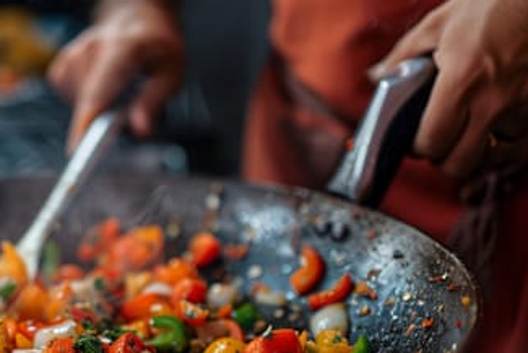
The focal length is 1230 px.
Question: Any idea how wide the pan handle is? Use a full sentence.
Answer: The breadth of the pan handle is about 0.025 meters.

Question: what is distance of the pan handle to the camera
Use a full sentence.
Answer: Measured from the camera, the pan handle is 0.556 meters away.

